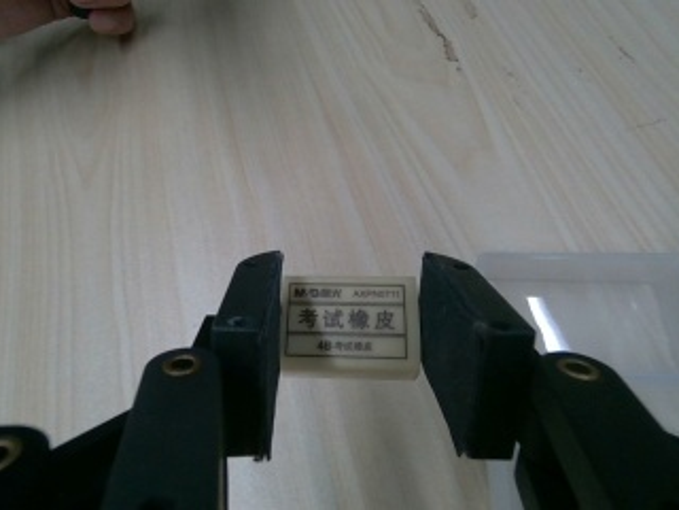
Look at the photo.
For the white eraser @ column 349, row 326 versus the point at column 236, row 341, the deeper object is the white eraser @ column 349, row 326.
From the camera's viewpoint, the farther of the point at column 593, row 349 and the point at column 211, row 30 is the point at column 211, row 30.
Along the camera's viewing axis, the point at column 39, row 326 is 18 centimeters out.
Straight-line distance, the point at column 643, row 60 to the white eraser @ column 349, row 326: 24 centimeters.
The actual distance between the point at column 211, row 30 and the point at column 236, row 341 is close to 25 centimeters.
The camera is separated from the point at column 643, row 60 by 24 centimeters.
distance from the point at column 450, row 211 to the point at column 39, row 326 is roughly 18 centimeters
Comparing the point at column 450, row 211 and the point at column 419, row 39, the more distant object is the point at column 419, row 39.
